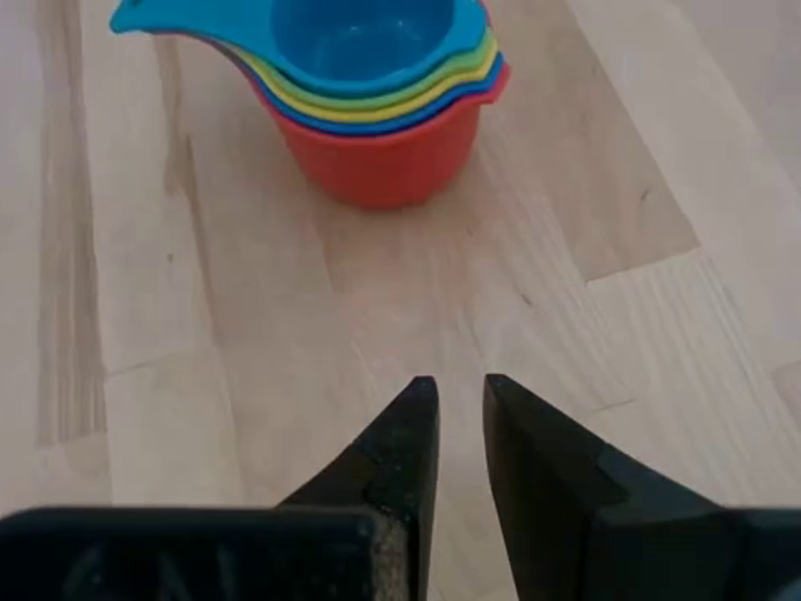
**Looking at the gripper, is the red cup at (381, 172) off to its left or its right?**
left

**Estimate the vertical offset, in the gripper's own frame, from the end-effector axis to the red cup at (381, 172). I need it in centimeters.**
3.3 centimeters up

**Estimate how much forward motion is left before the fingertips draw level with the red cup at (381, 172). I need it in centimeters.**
9.7 centimeters

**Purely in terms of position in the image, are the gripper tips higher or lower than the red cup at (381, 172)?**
lower

